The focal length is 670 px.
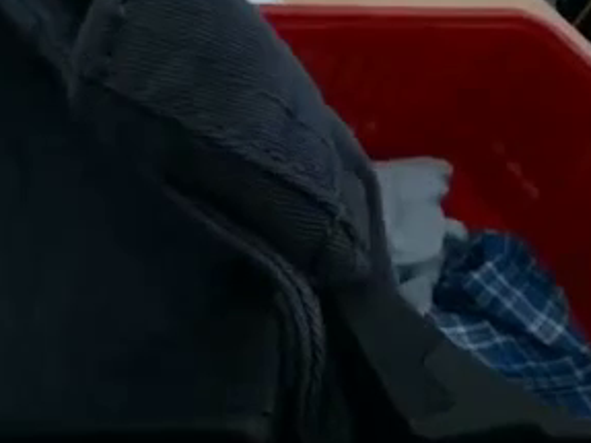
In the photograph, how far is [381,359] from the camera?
0.07 meters

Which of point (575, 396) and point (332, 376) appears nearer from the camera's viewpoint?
point (332, 376)

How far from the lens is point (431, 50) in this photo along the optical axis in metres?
0.69

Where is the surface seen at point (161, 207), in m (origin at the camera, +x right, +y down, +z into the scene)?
(-0.019, -0.002, 0.094)

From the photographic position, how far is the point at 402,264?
616 millimetres

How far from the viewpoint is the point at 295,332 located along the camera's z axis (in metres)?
0.08

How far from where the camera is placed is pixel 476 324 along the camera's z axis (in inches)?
24.90

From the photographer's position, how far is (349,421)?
3.23 inches

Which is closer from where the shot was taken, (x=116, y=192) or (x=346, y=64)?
(x=116, y=192)

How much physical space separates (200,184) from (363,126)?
64.9 centimetres

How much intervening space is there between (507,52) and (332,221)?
2.340 feet

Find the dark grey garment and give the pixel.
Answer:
[85, 266]

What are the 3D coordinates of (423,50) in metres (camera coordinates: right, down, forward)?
(0.129, -0.175, 0.688)

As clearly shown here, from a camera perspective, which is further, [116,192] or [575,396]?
[575,396]

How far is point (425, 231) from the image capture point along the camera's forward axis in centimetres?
65.3

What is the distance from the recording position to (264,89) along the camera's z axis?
0.10 metres

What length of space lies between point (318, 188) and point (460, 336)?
1.819 ft
